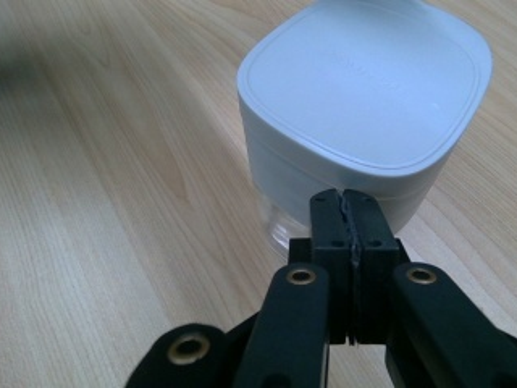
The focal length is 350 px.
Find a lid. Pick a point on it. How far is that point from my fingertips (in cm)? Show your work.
Where the fingertips would meet: at (339, 214), depth ≈ 11.2 cm
Lid: at (365, 76), depth ≈ 13.7 cm
Forward = object depth − fingertip depth = 13.7 − 11.2 = 2.5 cm
Right of the fingertips ≈ 1.3 cm
Down from the fingertips ≈ -5.2 cm
Distance = √(forward² + right² + down²) = √(2.5² + 1.3² + (-5.2)²) = 5.9 cm
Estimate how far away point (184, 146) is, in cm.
24.1
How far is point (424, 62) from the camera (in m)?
0.142
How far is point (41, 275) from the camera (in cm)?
19.1
